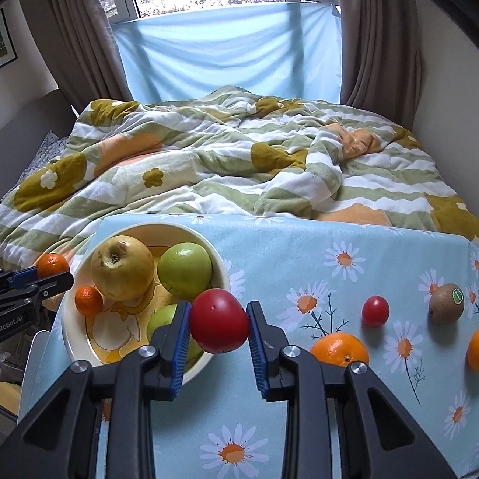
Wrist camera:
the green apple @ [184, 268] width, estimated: 0.051 meters
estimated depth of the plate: 0.225 meters
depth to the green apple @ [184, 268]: 0.207 meters
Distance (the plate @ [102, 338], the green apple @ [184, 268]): 0.134 meters
